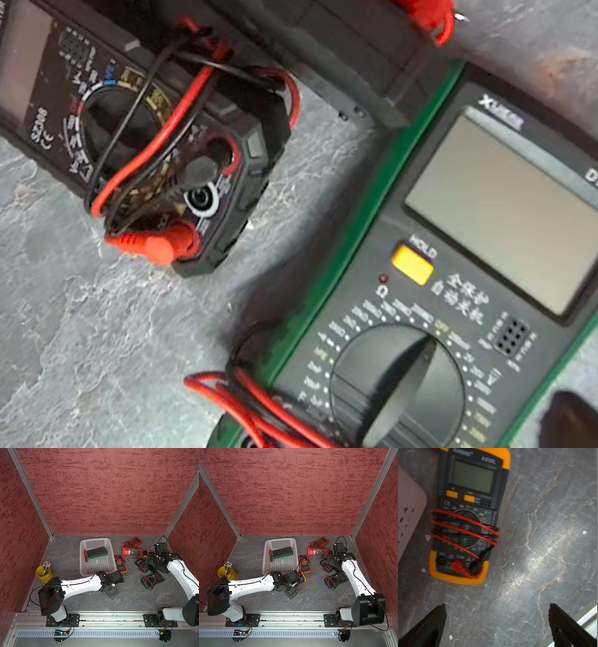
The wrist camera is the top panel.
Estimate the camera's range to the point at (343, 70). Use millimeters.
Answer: 169 mm
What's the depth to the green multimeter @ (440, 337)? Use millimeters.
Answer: 220 mm
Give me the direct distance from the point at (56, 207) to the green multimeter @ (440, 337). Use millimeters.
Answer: 157 mm
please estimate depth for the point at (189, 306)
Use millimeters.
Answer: 256 mm
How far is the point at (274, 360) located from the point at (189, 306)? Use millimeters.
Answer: 52 mm
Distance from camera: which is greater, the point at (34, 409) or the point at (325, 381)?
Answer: The point at (34, 409)
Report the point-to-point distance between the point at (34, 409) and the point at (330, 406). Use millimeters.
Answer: 132 mm
